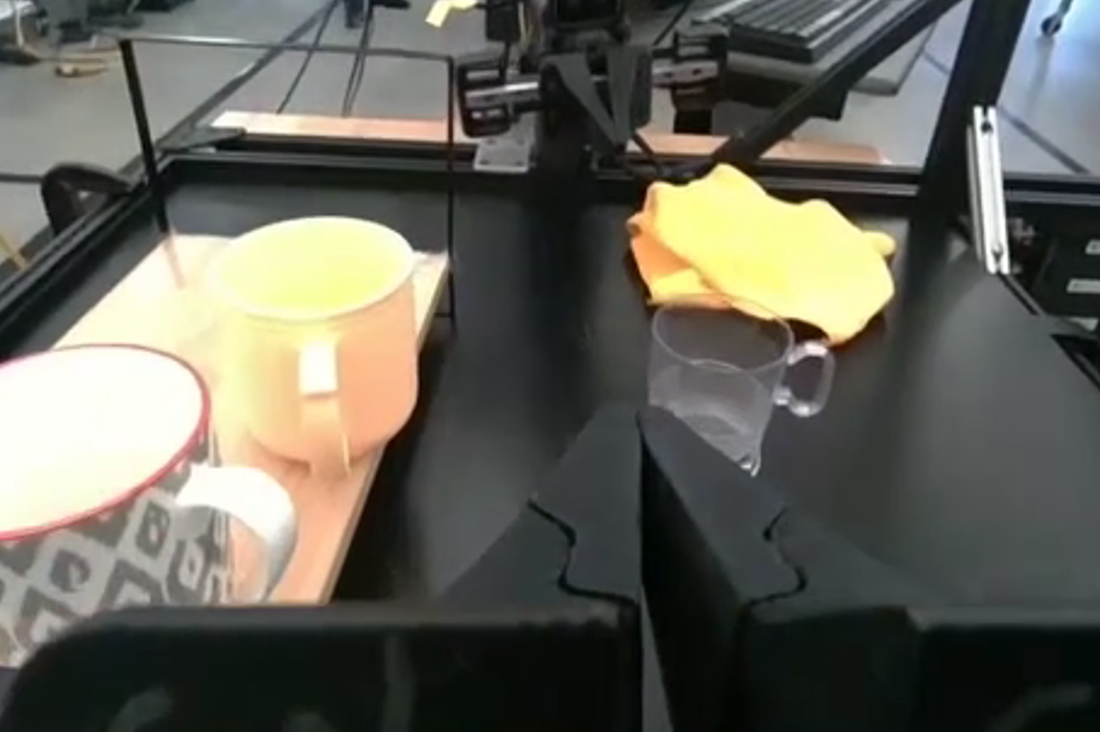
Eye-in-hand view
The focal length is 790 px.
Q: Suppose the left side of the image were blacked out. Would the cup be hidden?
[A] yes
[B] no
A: A
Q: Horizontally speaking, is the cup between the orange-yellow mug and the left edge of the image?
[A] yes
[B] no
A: A
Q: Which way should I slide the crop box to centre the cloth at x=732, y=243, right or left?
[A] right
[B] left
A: A
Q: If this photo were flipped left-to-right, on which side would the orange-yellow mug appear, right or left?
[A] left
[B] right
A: B
